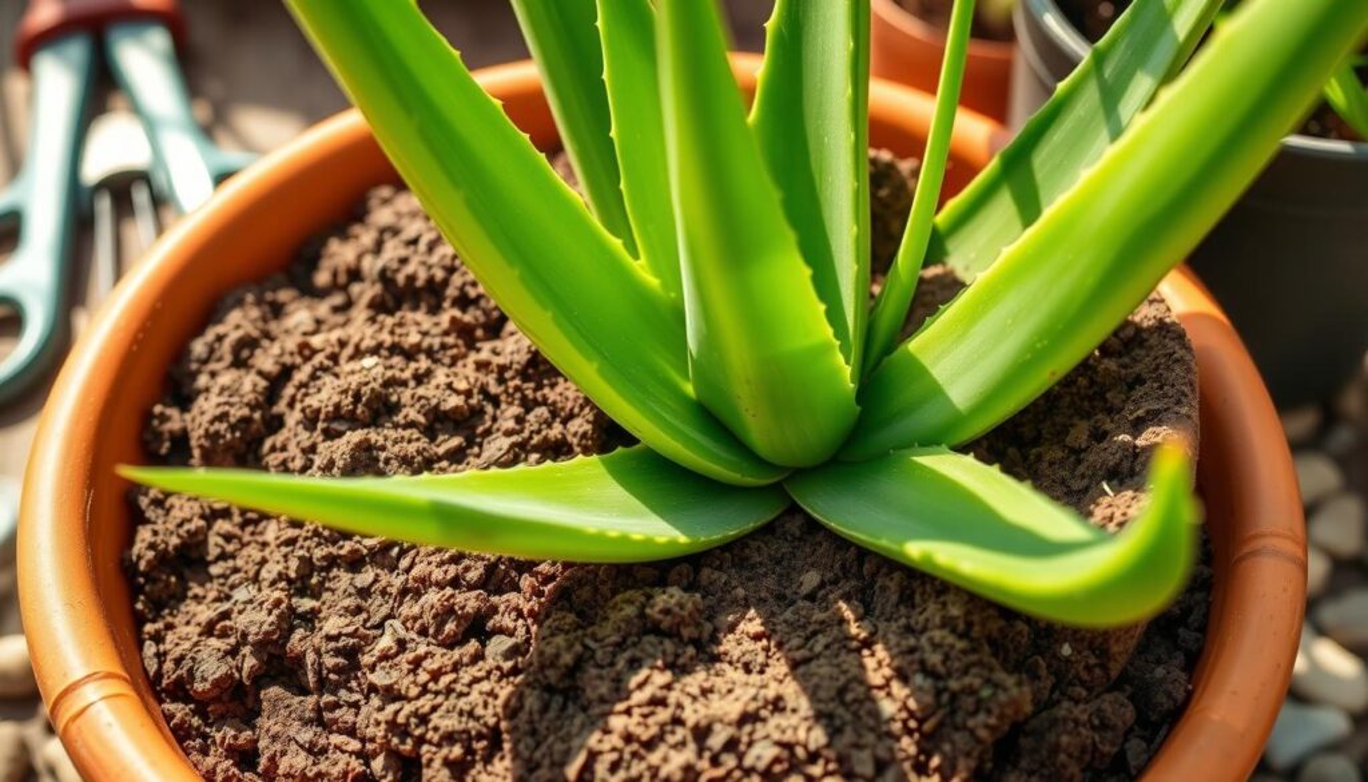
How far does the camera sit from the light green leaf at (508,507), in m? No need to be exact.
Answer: Roughly 0.47 metres from the viewpoint.
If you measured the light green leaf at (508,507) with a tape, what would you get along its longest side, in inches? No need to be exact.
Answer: It's 6 inches long.
